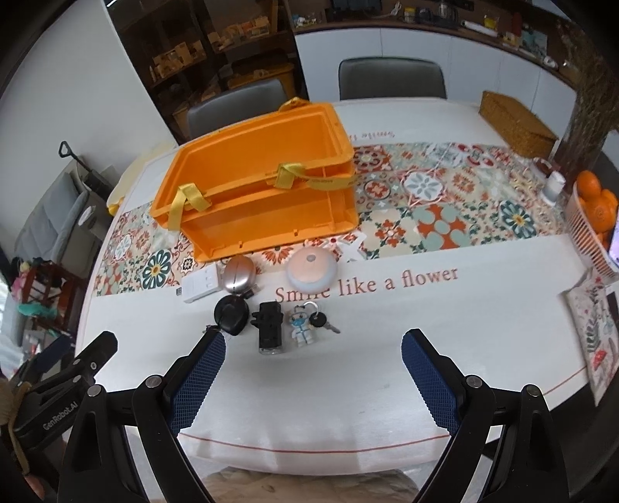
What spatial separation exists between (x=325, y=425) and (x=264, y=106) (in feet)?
2.796

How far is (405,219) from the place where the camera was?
1.223 feet

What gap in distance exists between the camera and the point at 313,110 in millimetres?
349

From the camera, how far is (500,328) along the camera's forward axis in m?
0.259

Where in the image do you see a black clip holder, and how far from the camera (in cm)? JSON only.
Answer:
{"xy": [269, 325], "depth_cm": 30.8}

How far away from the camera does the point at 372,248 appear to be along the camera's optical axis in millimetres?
358

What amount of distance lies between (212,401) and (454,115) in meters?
0.907

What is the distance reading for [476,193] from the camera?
0.375 metres

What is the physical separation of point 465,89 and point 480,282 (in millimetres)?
1305

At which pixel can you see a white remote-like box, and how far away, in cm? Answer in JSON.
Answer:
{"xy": [201, 286], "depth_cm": 36.3}

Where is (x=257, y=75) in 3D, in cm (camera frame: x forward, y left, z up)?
(99.2, 31.1, 107.3)

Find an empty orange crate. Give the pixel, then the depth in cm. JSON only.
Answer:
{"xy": [263, 186], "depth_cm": 27.9}

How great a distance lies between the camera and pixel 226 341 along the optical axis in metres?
0.327

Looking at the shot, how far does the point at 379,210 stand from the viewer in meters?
0.391

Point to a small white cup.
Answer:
[555,188]

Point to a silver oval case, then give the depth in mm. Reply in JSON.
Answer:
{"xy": [239, 275], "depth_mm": 345}

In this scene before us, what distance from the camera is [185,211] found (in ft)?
0.937

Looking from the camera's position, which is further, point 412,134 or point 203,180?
point 412,134

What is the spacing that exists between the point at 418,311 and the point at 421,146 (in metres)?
0.392

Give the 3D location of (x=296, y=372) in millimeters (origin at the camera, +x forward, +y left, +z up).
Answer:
(290, 22, -138)

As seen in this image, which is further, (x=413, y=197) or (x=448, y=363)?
(x=413, y=197)

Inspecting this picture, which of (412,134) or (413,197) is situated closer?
(413,197)

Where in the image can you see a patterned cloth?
[592,329]
